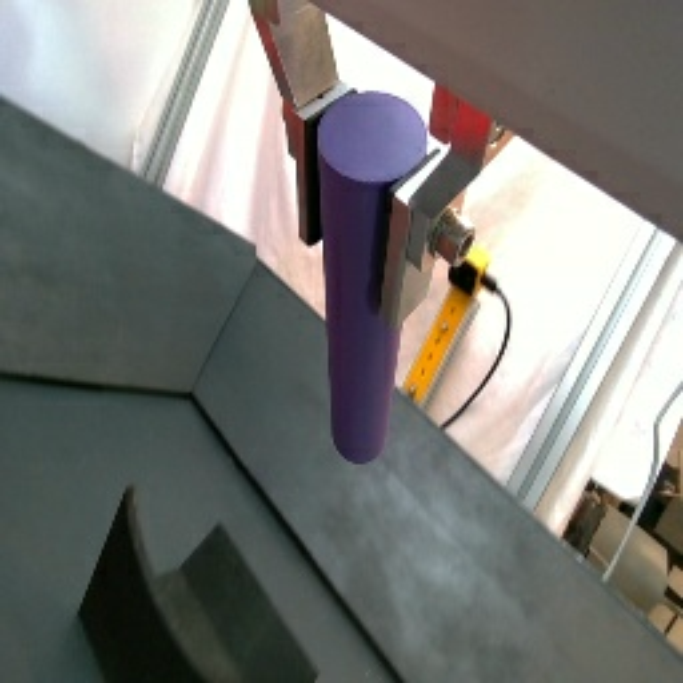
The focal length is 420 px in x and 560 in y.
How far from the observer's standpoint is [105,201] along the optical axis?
0.482 metres

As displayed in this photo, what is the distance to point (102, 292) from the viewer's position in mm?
466

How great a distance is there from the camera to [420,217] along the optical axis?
10.4cm

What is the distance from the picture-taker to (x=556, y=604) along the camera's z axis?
414 millimetres

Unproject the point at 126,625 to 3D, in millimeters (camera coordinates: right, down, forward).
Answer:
(-120, 123, 241)

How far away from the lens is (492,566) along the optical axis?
17.08 inches

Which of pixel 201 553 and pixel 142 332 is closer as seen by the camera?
pixel 201 553

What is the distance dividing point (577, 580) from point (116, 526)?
433 millimetres

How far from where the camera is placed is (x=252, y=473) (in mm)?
493

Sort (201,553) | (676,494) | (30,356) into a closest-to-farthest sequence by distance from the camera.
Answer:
(201,553) < (30,356) < (676,494)

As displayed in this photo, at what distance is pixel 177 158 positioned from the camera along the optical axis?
988mm

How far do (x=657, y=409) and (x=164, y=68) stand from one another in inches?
43.19

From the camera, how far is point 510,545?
445mm

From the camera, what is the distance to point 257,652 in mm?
296

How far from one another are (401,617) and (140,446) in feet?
0.960

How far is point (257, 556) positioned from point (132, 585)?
0.177 meters

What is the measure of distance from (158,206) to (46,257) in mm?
158

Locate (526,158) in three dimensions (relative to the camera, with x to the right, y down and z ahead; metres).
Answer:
(0.279, -0.201, 0.599)

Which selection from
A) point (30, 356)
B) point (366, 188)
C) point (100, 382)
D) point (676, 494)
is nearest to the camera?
point (366, 188)

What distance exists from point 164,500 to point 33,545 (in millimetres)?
117

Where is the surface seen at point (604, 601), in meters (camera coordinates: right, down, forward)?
(0.272, 0.194, 0.415)

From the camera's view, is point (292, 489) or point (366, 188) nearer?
point (366, 188)

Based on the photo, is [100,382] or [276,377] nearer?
[100,382]
